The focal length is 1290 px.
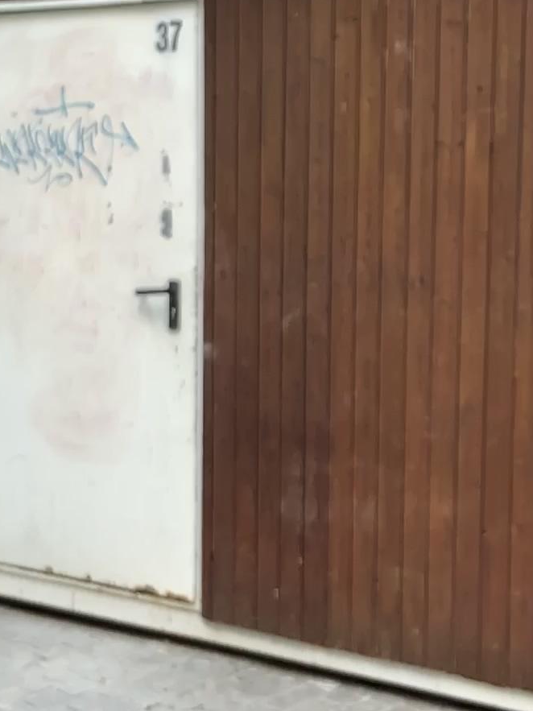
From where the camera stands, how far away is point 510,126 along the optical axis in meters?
3.57

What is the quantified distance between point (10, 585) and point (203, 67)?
204cm

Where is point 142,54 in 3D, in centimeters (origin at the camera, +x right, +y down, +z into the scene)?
(-41, -99, 428)

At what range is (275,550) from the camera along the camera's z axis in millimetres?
4188

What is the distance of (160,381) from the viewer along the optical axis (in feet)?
14.3

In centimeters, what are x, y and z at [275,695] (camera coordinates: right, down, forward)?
(3, 104, 399)

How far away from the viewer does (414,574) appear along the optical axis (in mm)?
3897

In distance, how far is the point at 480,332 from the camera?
3693mm

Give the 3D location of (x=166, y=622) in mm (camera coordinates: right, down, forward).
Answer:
(-336, 905, 4460)

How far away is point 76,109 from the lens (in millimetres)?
4475

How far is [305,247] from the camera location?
4.00m

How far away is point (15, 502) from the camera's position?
4.81 metres

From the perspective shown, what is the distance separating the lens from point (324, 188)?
3.94 m
